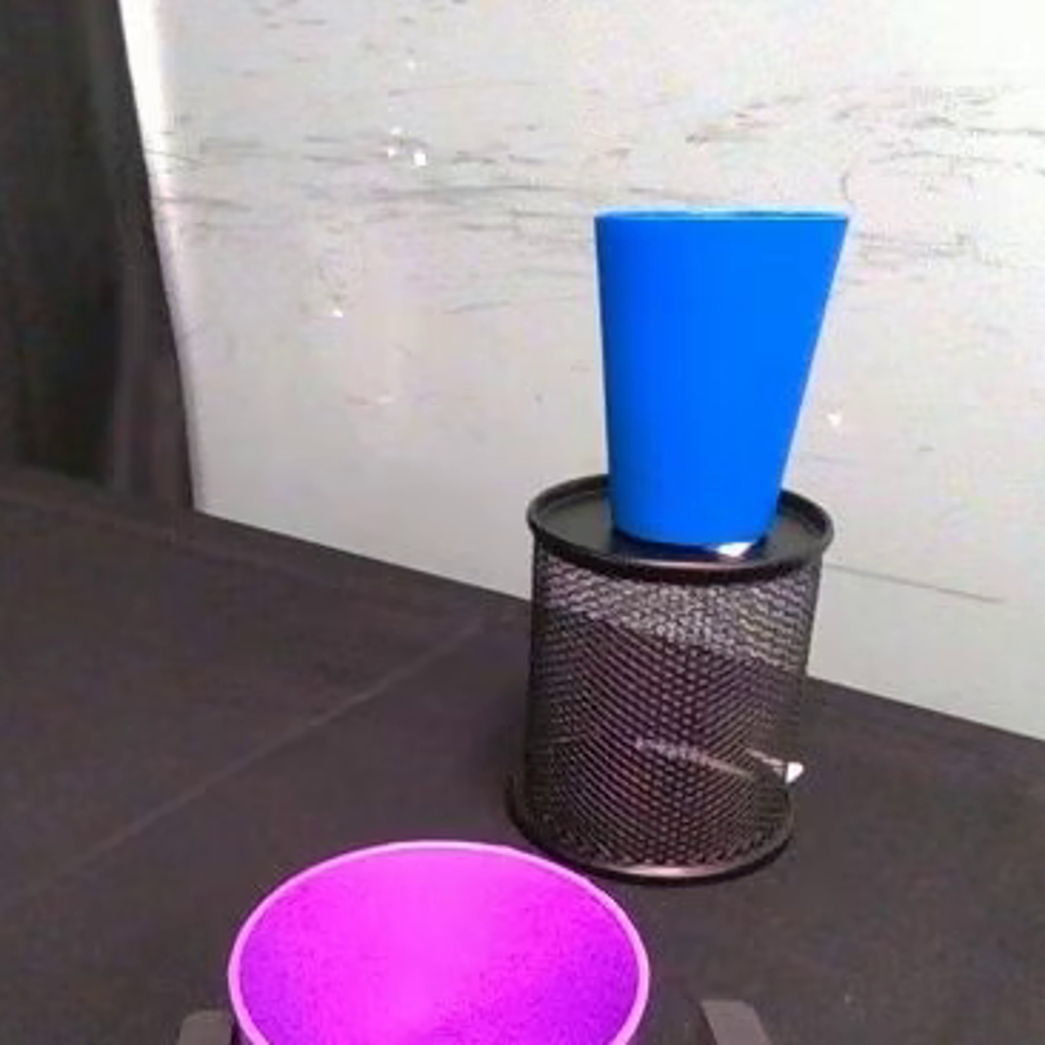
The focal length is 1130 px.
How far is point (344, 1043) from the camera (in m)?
0.207
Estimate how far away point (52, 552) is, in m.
0.597
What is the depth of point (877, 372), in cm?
64.2
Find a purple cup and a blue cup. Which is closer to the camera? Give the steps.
Purple cup: pixel (435, 995), depth ≈ 21.1 cm
Blue cup: pixel (709, 295), depth ≈ 26.6 cm
Depths: 21.1 < 26.6
Closer: purple cup
